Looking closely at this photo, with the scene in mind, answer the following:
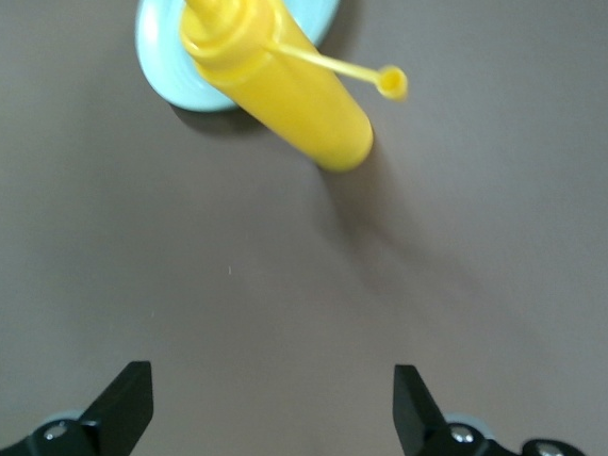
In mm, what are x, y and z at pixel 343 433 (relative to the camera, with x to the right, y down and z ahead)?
(25, 130, 261)

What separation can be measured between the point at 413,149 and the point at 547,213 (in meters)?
0.088

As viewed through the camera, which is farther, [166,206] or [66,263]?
[66,263]

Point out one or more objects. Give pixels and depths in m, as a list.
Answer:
- yellow squeeze bottle (276, 78): 0.174 m

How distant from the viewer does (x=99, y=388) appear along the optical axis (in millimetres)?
355

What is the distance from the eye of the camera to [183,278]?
1.101 ft

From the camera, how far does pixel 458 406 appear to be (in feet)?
0.765

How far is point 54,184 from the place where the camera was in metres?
0.428

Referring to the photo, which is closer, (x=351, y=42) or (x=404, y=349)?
(x=404, y=349)

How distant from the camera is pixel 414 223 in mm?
263

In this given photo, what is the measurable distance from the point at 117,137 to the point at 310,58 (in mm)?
313

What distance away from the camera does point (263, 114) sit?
19.8cm

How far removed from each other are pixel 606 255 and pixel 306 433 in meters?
0.207

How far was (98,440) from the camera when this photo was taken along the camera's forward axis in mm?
113

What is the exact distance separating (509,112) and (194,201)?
242 mm

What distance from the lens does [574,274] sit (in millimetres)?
220

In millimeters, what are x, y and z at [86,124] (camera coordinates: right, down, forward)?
(-224, -107, 421)

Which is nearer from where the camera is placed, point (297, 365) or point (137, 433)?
point (137, 433)
